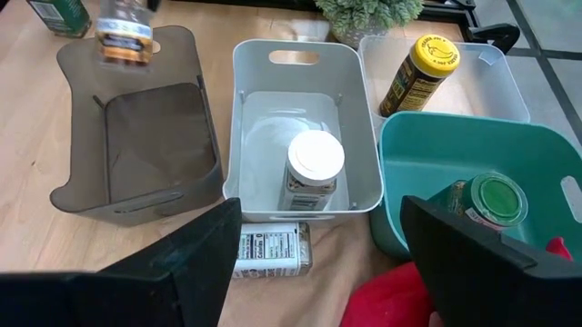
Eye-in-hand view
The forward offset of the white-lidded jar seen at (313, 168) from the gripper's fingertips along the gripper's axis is 0.117 m.
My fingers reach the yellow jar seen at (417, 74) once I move 0.124 m right, 0.036 m up and 0.228 m forward.
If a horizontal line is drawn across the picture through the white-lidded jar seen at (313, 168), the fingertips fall below it.
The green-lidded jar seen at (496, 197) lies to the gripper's right.
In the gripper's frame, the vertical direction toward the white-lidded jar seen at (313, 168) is down.
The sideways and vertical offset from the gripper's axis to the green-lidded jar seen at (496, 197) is 0.151 m right and 0.050 m down.
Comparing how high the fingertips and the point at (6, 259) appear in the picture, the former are higher.
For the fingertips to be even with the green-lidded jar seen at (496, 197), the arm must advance 0.110 m.
